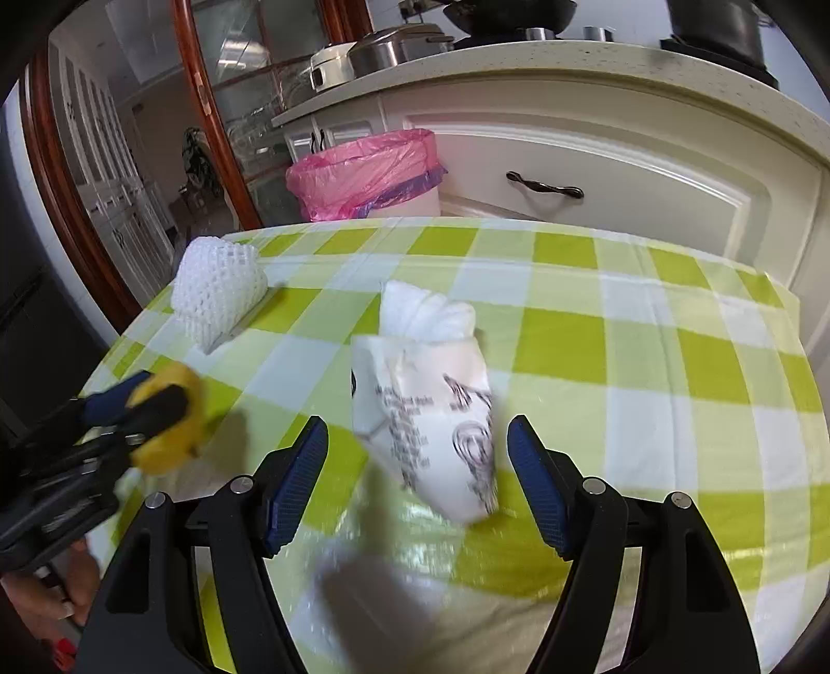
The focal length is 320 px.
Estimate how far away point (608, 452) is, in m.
0.13
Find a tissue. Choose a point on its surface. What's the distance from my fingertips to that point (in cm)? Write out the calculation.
Where the fingertips would meet: at (419, 431), depth ≈ 12.9 cm
Tissue: at (426, 314), depth ≈ 16.2 cm
Forward = object depth − fingertip depth = 16.2 − 12.9 = 3.3 cm
Right of the fingertips ≈ 0.3 cm
Down from the fingertips ≈ -5.1 cm
Total distance = √(forward² + right² + down²) = √(3.3² + 0.3² + (-5.1)²) = 6.1 cm
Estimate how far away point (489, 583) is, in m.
0.10
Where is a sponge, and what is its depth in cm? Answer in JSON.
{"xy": [172, 448], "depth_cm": 12.4}
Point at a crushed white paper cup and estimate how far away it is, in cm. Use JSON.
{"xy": [436, 425], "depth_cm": 10.7}
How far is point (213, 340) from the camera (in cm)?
24.6
